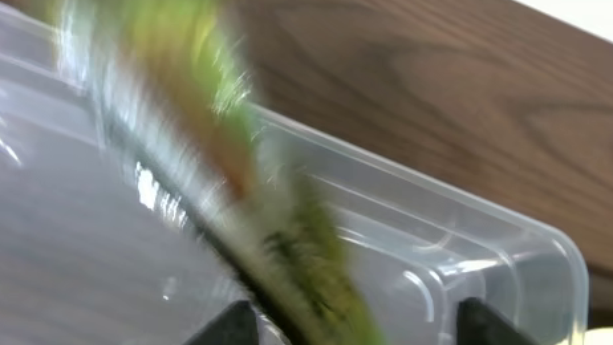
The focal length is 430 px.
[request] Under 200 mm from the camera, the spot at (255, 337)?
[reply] Yep.
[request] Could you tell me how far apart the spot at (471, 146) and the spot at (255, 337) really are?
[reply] Roughly 231 mm in a straight line.
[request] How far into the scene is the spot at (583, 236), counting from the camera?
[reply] Looks like 276 mm.
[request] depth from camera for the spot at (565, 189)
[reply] 286 mm or so.
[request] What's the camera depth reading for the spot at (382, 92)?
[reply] Around 287 mm.
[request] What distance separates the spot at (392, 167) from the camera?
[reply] Estimated at 269 mm.
